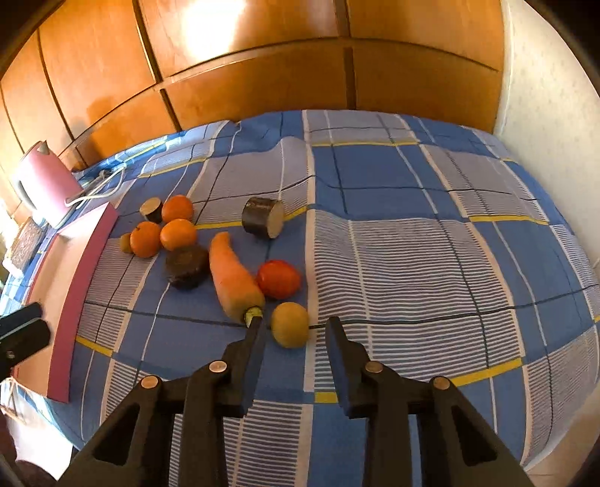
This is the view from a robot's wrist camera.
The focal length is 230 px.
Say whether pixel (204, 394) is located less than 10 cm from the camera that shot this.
yes
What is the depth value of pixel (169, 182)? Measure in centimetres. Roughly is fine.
I'd estimate 32 cm.
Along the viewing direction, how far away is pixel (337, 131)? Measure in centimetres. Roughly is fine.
Looks like 32 cm.
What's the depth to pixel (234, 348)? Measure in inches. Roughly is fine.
Somewhere near 4 in.
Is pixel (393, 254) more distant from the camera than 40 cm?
no
